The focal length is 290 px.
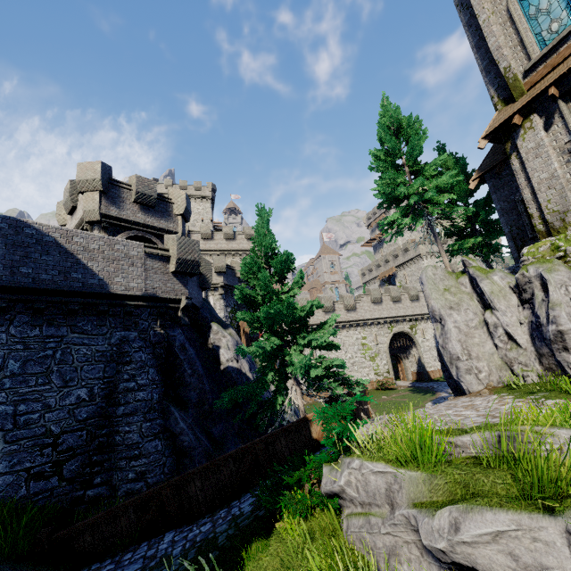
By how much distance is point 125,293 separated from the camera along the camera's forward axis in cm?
1220

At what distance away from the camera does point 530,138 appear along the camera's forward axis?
1211 centimetres

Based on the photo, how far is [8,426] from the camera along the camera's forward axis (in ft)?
29.8

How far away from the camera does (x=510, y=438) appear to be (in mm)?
3844

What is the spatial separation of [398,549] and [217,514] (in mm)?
5862

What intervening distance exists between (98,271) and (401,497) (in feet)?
41.2

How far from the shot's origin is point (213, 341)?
1519cm

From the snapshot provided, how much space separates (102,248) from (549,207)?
60.7 feet

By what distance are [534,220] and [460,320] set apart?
207 inches

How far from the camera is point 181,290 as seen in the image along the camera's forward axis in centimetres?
1434

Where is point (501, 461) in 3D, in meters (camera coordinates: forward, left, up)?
(3.80, -2.88, -2.35)

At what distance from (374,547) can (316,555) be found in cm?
90

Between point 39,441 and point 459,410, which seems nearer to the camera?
point 459,410

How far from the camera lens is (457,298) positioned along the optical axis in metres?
13.5

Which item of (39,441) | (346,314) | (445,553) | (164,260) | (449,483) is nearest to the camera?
(445,553)

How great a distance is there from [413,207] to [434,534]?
17.5 metres

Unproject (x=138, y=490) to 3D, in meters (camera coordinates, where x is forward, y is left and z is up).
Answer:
(9.91, 5.09, -7.10)

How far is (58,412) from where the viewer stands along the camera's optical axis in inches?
395

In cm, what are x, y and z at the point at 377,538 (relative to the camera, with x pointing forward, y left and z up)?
(429, -139, -380)

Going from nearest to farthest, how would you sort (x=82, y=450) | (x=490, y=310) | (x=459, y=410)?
(x=459, y=410)
(x=82, y=450)
(x=490, y=310)

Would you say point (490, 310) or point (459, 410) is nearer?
point (459, 410)

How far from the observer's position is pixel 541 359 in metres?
9.66

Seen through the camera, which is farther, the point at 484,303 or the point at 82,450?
the point at 484,303
